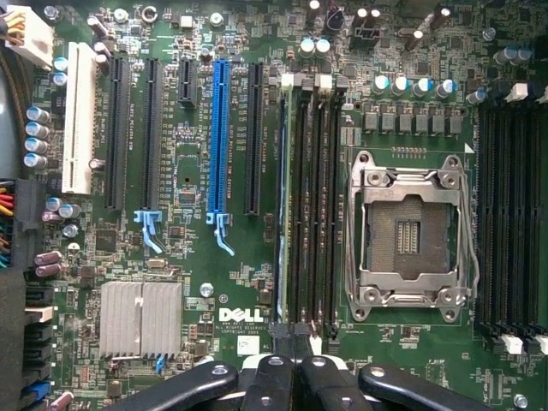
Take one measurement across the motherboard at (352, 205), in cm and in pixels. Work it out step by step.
True size: about 30.5 cm
Edge pixels: (43, 205), (542, 205)
Size in the image = 542 - 43 = 499 px
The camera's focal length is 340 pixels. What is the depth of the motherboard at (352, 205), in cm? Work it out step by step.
Depth = focal length * true size / size in the image = 340 * 30.5 / 499 = 20.8 cm
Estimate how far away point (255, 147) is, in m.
0.200
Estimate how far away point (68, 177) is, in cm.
19.0
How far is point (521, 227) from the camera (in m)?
0.208
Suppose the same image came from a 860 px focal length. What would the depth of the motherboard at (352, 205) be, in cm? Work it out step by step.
Depth = focal length * true size / size in the image = 860 * 30.5 / 499 = 52.6 cm
